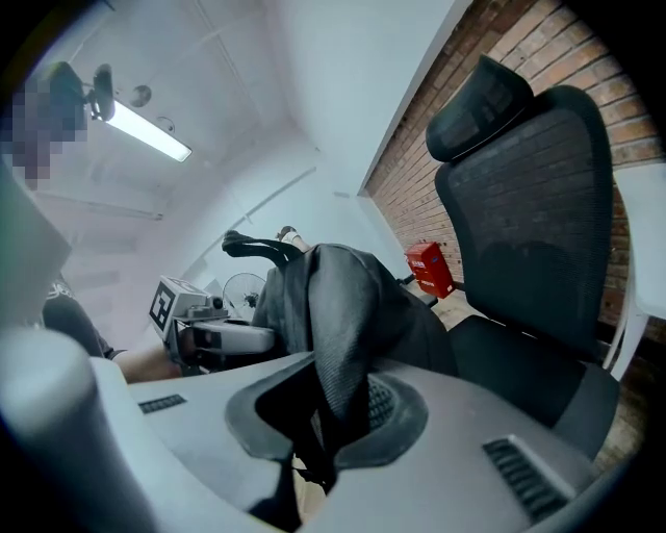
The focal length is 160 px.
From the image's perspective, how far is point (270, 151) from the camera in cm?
198.6

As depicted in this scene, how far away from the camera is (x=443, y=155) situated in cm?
35.2

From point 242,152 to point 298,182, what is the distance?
3.713 ft

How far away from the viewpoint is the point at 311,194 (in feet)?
6.847

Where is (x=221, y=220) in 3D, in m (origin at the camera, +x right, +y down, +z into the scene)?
(-1.759, -0.791, 2.100)

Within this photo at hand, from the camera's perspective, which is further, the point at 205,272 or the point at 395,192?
the point at 205,272

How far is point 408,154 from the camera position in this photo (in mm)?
928

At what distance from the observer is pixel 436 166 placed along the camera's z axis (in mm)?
789

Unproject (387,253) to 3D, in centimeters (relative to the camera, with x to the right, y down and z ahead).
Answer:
(75.8, -24.0, 213.1)

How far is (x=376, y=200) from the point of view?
189.6cm

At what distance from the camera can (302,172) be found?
2044 mm

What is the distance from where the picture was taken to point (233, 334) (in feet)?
0.474

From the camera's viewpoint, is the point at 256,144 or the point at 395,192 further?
the point at 256,144

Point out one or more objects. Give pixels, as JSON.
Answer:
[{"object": "bag", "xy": [349, 303]}]

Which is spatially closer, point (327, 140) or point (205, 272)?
point (327, 140)

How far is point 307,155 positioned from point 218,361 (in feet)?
8.536

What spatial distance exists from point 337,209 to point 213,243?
2002mm

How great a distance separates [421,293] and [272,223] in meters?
2.200
